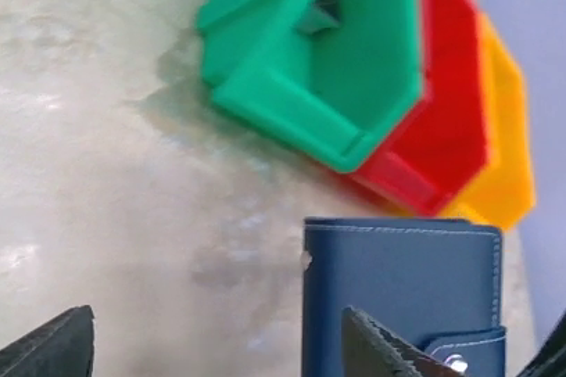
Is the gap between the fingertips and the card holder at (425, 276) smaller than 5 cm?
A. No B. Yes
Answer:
A
